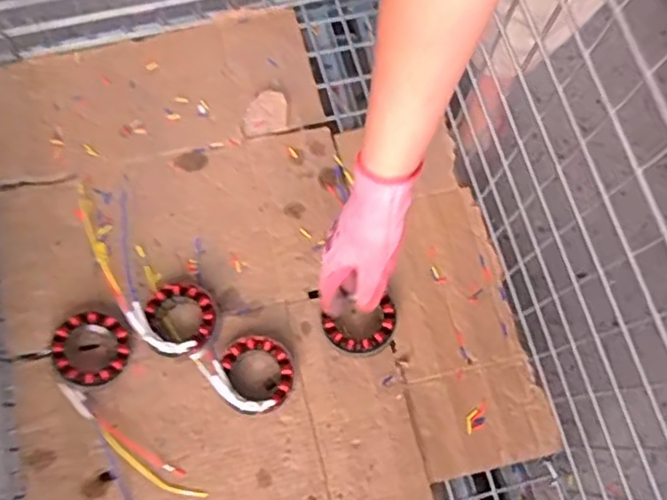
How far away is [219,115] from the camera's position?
811 mm

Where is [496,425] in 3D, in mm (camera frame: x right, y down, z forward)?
(182, 197, 728)

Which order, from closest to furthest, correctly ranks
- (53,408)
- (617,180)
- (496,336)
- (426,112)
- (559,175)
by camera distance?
(426,112) → (617,180) → (559,175) → (53,408) → (496,336)

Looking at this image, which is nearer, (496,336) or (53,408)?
(53,408)

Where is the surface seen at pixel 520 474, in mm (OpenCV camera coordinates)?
(213, 258, 744)

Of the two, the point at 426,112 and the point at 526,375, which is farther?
the point at 526,375

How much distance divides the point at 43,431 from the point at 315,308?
13.02 inches

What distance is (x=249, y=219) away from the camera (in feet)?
2.551

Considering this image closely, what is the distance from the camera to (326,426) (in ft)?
2.364

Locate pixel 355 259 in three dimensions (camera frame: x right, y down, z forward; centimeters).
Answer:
(1.7, 0.7, 51.4)

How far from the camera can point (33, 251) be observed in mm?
728

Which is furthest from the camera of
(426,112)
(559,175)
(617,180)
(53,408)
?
(53,408)

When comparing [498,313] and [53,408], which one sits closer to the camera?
[53,408]

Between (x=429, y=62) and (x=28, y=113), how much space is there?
60.1 centimetres

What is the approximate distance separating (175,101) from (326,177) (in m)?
0.221

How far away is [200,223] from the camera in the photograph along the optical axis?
30.25 inches

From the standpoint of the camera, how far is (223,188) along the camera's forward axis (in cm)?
78.3

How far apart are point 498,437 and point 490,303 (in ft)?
0.503

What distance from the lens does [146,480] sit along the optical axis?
2.256ft

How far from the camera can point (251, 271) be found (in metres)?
0.760

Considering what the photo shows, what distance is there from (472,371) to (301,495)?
0.783ft

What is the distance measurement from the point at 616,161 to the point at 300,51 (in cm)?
48.3

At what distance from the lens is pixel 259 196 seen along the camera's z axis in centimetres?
78.3
